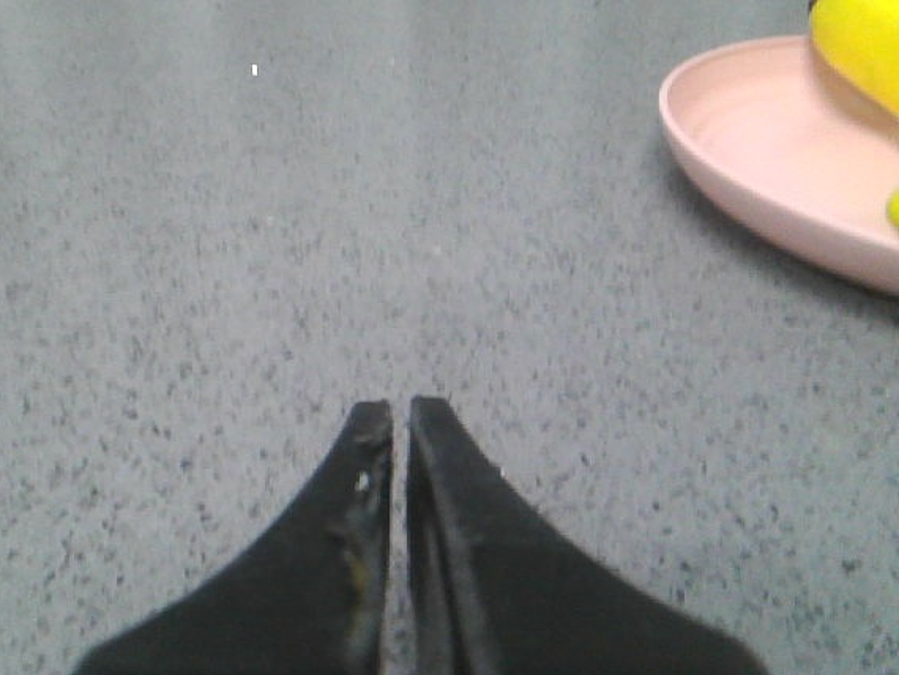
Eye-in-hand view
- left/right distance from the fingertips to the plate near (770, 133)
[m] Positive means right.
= 0.162
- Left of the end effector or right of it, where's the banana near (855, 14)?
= right
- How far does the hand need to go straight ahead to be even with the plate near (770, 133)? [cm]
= 23.1
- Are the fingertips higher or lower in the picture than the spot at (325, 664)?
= higher
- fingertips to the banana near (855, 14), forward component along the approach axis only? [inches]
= 9.4
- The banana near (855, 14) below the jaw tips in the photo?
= no
